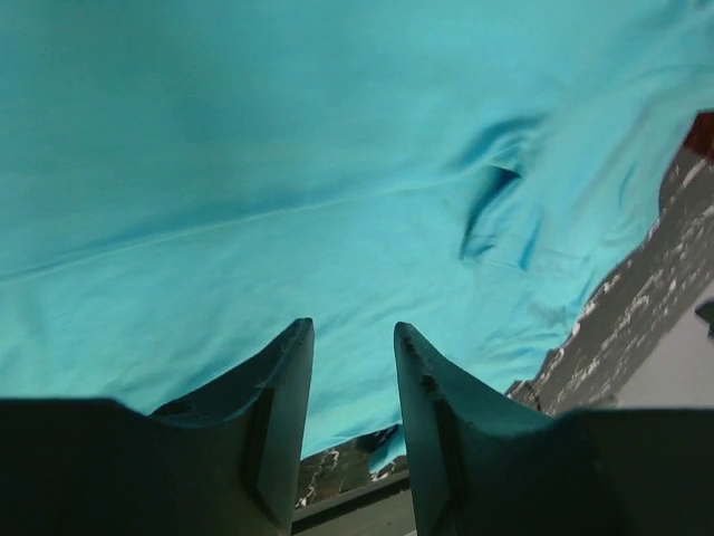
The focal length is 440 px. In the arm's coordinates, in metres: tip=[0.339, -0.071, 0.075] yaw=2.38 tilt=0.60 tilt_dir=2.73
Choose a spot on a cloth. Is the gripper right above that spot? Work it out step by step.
Cloth: at (227, 170)
Going straight down, the gripper lands at: (278, 241)
Error right in the picture ≈ -0.017 m
Error up in the picture ≈ 0.038 m
Picture right, in the arm's axes = (cos(yaw), sin(yaw)) = (cos(2.38), sin(2.38)) = (-0.724, 0.690)
Picture up, in the arm's axes = (-sin(yaw), cos(yaw)) = (-0.690, -0.724)
Move = error right · picture right + error up · picture up = -0.017 · (-0.724, 0.690) + 0.038 · (-0.690, -0.724) = (-0.014, -0.039) m
New position = tip + move = (0.339, -0.071) + (-0.014, -0.039) = (0.325, -0.110) m
Length of the move = √((-0.014)² + (-0.039)²) = 0.041 m
Lined up (within 0.02 m)? 0.041 ≥ 0.02, so no
